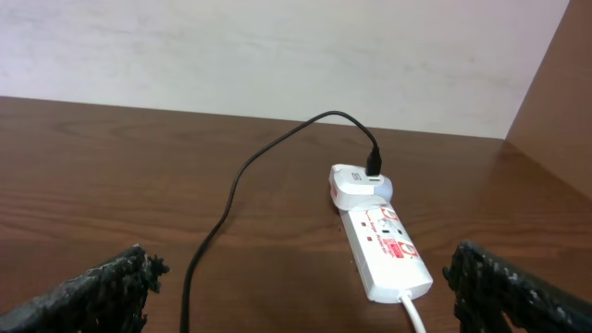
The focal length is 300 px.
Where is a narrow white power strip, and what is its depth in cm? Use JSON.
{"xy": [395, 276], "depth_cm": 27.9}
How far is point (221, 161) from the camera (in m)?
0.458
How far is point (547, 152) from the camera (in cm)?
58.5
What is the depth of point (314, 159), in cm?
50.0
